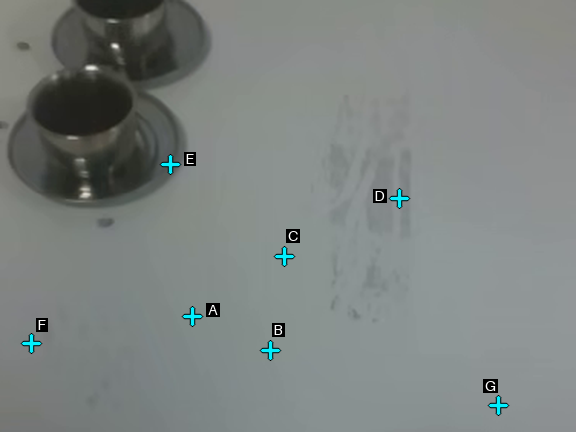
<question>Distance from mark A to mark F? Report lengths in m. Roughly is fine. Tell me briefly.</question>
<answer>Taking depth into account, mark F and mark A are 0.08 m apart.</answer>
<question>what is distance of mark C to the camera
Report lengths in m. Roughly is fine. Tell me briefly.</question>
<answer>Mark C sits 0.48 m from the camera.</answer>
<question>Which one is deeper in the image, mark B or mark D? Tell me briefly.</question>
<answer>Of mark D and mark B, the one sitting further away is mark D.</answer>
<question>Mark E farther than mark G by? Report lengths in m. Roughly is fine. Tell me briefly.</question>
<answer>In this image, mark E is behind mark G by roughly 0.10 m.</answer>
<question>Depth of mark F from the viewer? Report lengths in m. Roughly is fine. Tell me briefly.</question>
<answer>Mark F lies at roughly 0.44 m from the camera.</answer>
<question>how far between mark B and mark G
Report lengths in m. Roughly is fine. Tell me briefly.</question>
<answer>Mark B and mark G are 0.11 m apart.</answer>
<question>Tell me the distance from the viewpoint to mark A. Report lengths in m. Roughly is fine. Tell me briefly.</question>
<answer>Along the camera's viewing axis, mark A is 0.45 m out.</answer>
